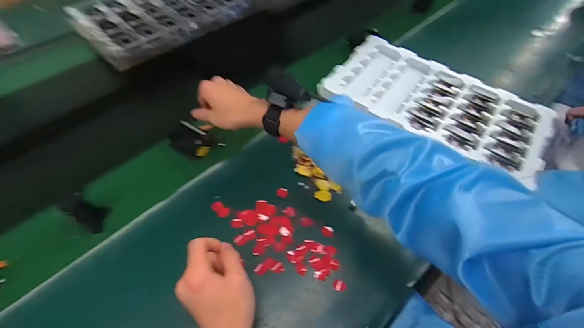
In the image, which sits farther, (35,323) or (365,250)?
(365,250)

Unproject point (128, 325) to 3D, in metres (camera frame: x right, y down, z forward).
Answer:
(-0.217, 0.214, 0.392)

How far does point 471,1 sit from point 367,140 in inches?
42.08

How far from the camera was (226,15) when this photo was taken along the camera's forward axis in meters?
0.765

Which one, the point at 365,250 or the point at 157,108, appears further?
the point at 157,108

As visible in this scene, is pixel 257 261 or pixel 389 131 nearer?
pixel 389 131

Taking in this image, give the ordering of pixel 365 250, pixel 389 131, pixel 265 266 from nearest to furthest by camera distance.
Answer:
pixel 389 131 < pixel 265 266 < pixel 365 250

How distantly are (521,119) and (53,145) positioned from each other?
0.991 m

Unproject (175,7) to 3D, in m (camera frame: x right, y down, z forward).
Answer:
(-0.315, -0.424, 0.803)

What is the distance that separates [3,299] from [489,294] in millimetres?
626

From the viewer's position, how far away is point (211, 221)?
1.533 feet

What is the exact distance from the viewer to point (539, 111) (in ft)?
1.977

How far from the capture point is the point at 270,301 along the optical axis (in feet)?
1.351

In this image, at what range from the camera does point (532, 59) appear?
4.131 ft

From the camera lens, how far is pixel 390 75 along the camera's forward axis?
0.677 meters

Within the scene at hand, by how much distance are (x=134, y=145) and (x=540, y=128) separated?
0.916 meters

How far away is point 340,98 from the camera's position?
16.83 inches

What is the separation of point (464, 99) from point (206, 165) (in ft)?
1.820

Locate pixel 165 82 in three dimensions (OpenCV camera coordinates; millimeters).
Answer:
(-321, -206, 750)

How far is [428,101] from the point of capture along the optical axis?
0.647 metres

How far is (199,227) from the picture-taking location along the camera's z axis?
0.456 m

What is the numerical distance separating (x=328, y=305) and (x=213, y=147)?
1.129 feet

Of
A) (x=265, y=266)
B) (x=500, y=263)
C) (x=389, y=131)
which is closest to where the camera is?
(x=500, y=263)
